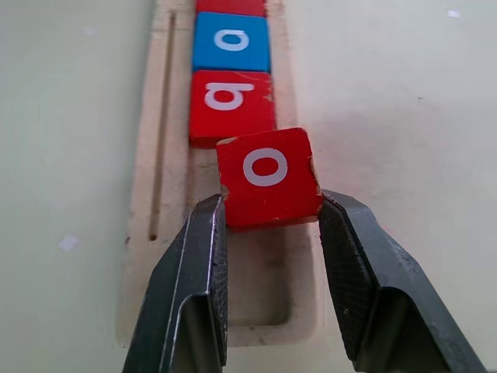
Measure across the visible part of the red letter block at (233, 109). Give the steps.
Physical span ≈ 3.3 cm
Edge pixels: (190, 109), (273, 109)
Span in pixels = 273 − 190 = 83 px
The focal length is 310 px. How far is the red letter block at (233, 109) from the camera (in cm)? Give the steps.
Depth = focal length × physical span / span in pixels = 310 × 3.3 / 83 = 12.3 cm
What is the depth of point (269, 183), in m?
0.098
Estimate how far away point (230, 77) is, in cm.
12.6
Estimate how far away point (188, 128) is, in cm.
12.5
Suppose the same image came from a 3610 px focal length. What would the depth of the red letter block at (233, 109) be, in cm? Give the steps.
Depth = focal length × physical span / span in pixels = 3610 × 3.3 / 83 = 143.5 cm
